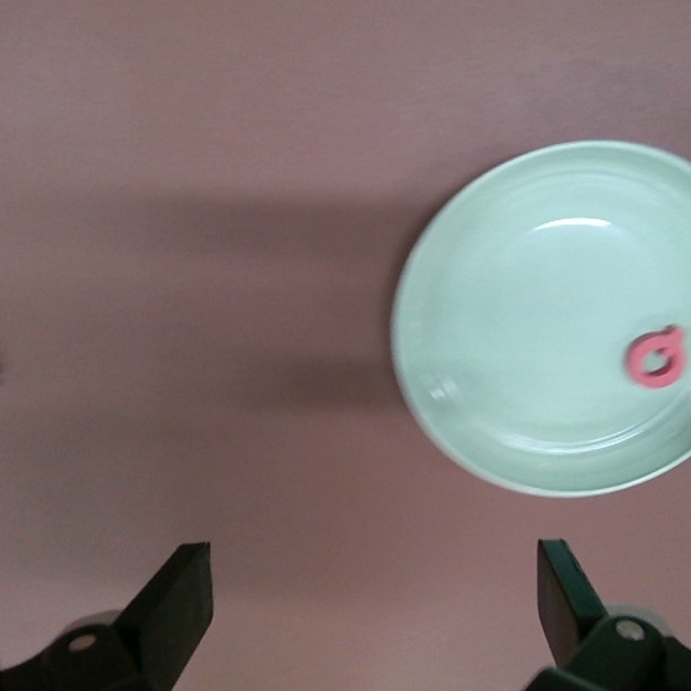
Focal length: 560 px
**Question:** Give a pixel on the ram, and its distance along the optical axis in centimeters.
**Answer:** I can't find the ram in this picture.

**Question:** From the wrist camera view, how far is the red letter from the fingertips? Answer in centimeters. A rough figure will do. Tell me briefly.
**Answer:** Estimated at 22 cm.

